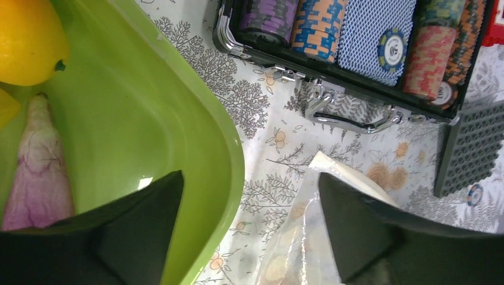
How far are you from the yellow fruit located at 34,41? Measure from the fingertips.
[1] 27.8 cm
[2] 18.6 cm
[3] 12.4 cm
[4] 41.5 cm
Answer: [3]
